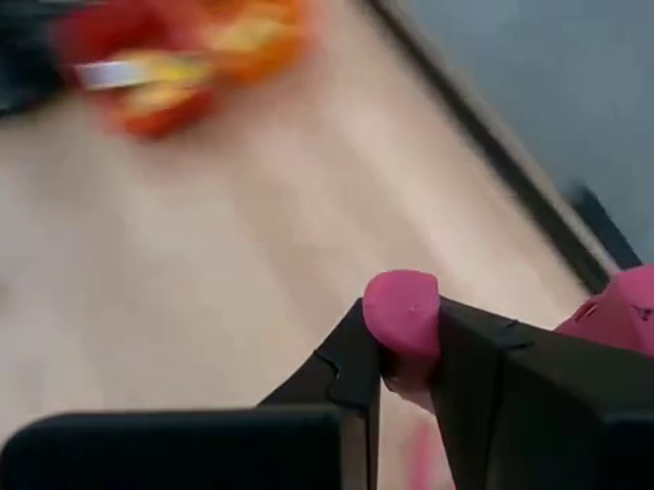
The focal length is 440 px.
1. What distance separates the spot at x=102, y=276 from the camera?
The distance between the camera and the spot at x=102, y=276 comes out to 459 mm.
2. Calculate the distance from the spot at x=387, y=429 to the spot at x=40, y=75.
The direct distance between the spot at x=387, y=429 and the spot at x=40, y=75 works out to 522 mm.
3. The spot at x=387, y=429 — depth?
The range from the camera to the spot at x=387, y=429 is 383 mm.
4. Give me the depth of the spot at x=172, y=306.
Seen from the camera, the spot at x=172, y=306 lies at a depth of 441 mm.
5. I'm trying to figure out if the spot at x=198, y=198 or the spot at x=641, y=218 is closer to the camera. Which?
When the spot at x=198, y=198 and the spot at x=641, y=218 are compared by distance to the camera, the closer is the spot at x=198, y=198.
